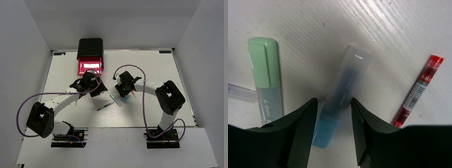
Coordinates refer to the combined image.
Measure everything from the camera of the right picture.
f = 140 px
does the pale green marker at pixel (264, 80) fall within 60 mm of gripper tips
Reply YES or NO. NO
From fingertips to the blue marker at pixel (341, 94), what's the distance, in millimeters? approximately 12 mm
